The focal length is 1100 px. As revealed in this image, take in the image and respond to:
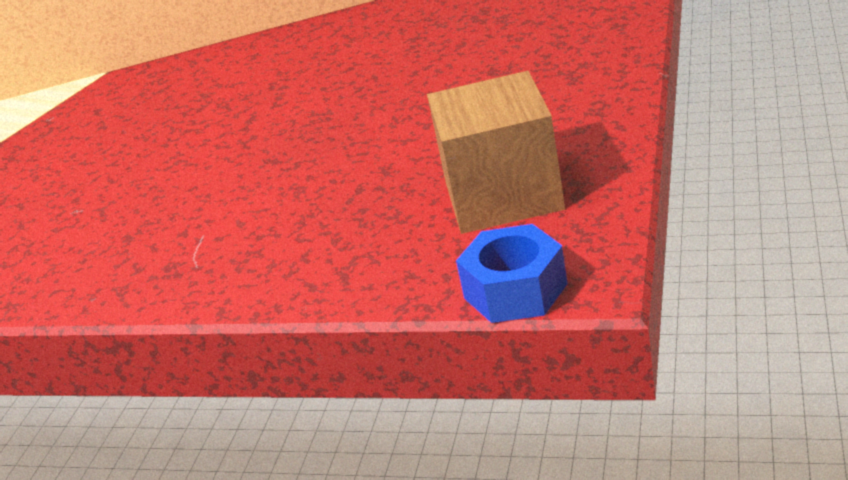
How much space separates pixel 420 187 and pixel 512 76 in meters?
0.049

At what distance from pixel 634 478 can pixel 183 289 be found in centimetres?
100.8

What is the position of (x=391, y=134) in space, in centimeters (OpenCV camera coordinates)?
(-1.2, -3.9, 40.4)

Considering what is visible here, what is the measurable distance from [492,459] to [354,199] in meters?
1.008

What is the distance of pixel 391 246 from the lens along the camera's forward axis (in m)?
0.342

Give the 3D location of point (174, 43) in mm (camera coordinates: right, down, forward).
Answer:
(-116, -91, 509)

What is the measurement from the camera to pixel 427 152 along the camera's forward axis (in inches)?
15.26

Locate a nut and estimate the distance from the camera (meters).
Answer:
(514, 286), 0.293 meters

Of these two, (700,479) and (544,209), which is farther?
(700,479)

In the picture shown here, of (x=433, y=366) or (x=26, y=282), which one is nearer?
(x=433, y=366)

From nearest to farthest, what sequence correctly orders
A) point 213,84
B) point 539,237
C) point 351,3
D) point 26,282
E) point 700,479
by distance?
1. point 539,237
2. point 26,282
3. point 213,84
4. point 351,3
5. point 700,479

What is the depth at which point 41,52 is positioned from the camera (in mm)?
498

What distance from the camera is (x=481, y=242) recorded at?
1.016 feet

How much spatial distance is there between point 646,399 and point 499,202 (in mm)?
75

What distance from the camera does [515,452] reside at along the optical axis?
1.335 m

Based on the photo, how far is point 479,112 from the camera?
13.10 inches

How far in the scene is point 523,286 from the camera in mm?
293

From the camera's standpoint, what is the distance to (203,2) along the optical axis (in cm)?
50.2
